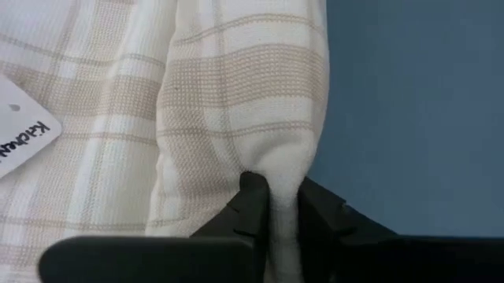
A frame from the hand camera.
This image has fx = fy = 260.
Q: What is the current distance between the fingertips and the towel at <284, 177>?
A: 1.7 centimeters in a straight line.
Q: Describe the move, relative to the hand, that would put the fingertips at the small printed tag at <19, 129>.
A: 12.3 centimeters to the left, 2.1 centimeters up and 1.9 centimeters forward from the fingertips.
